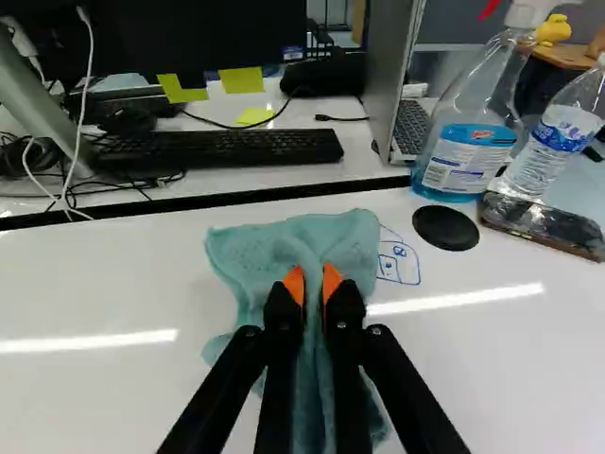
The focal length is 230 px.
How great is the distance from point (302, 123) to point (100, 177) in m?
0.412

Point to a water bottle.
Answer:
(558, 141)

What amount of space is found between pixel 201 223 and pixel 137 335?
16.0 centimetres

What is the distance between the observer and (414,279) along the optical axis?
27.5 centimetres

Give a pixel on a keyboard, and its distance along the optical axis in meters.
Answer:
(222, 146), 0.416 meters

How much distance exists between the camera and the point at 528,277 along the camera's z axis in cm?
27.4

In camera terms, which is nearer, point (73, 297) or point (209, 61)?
point (73, 297)

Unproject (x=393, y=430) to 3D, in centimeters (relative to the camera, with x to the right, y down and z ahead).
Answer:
(6.8, 16.0, 18.2)

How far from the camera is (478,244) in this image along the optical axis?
1.011 feet

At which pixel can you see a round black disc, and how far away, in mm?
(444,228), 324 mm

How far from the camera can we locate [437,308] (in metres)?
0.250

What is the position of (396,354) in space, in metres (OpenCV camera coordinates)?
(0.042, 0.058, 0.110)

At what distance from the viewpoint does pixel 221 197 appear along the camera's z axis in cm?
37.2

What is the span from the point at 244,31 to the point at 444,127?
335 mm

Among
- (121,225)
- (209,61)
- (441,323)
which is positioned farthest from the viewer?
(209,61)

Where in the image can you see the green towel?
(359, 239)

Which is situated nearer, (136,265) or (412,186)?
(136,265)

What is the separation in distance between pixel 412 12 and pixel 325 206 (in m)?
0.258

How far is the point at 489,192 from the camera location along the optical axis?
359 millimetres

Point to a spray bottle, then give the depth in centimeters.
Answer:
(468, 128), 28.0 centimeters

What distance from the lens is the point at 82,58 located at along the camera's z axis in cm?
31.9

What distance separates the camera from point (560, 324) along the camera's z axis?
0.773ft
